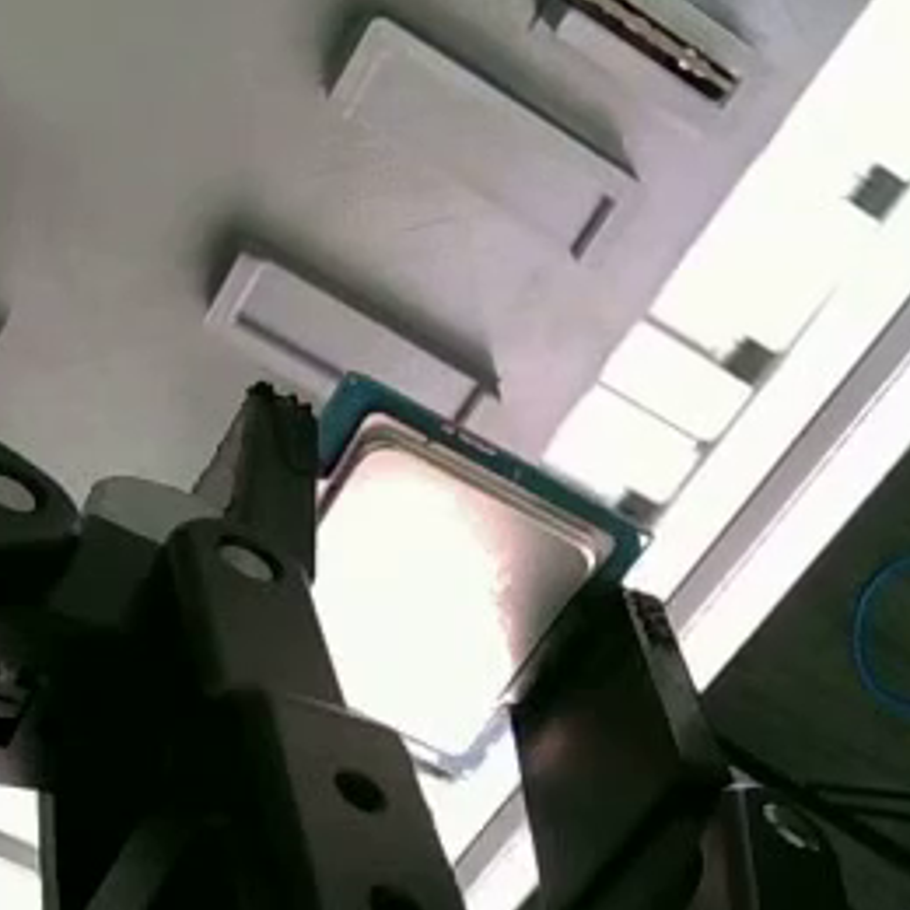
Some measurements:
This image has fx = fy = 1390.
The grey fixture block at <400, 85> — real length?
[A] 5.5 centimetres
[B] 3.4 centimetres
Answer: A
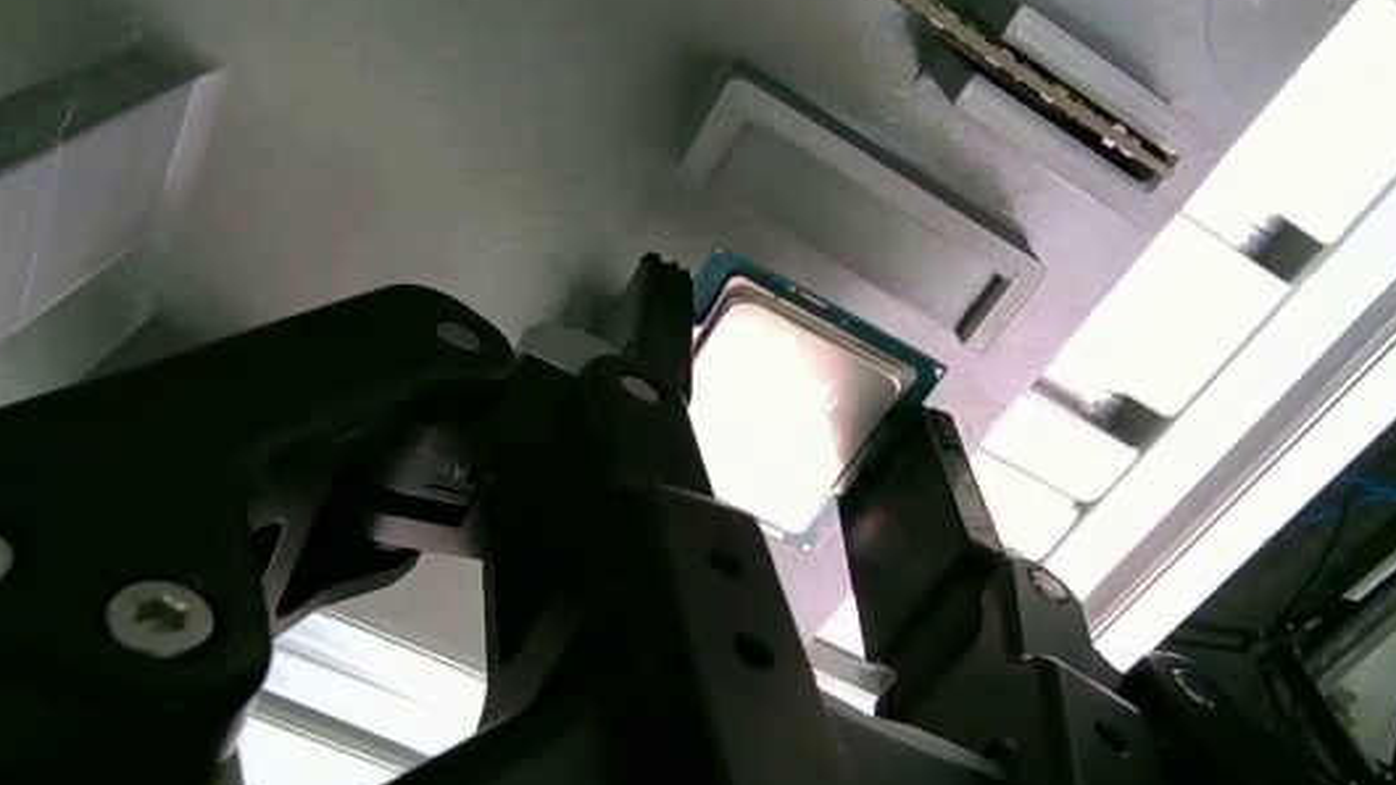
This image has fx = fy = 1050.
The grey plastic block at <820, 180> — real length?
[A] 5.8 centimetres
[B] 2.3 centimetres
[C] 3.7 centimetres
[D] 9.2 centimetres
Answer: A
